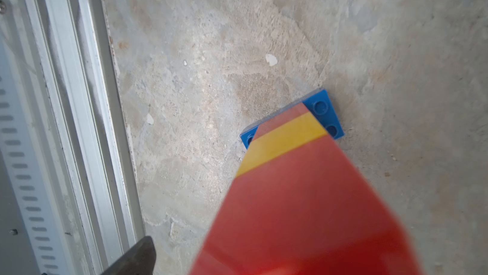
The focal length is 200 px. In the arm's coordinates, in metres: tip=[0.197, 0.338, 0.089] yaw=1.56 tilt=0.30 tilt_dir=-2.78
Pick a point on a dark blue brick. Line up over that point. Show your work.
Dark blue brick: pixel (324, 113)
Going straight down, the gripper lands at: (264, 178)
Offset right in the image ≈ 0.039 m
Offset up in the image ≈ 0.053 m
Image right, in the arm's axes = (cos(yaw), sin(yaw)) = (cos(1.56), sin(1.56)) = (0.011, 1.000)
Image up, in the arm's axes = (-sin(yaw), cos(yaw)) = (-1.000, 0.011)
Move = offset right · image right + offset up · image up = 0.039 · (0.011, 1.000) + 0.053 · (-1.000, 0.011) = (-0.053, 0.040) m
Goal = tip + move = (0.197, 0.338) + (-0.053, 0.040) = (0.144, 0.378) m
Distance to move = √((-0.053)² + 0.040²) = 0.066 m
Lined up already (within 0.02 m)? 0.066 ≥ 0.02, so no
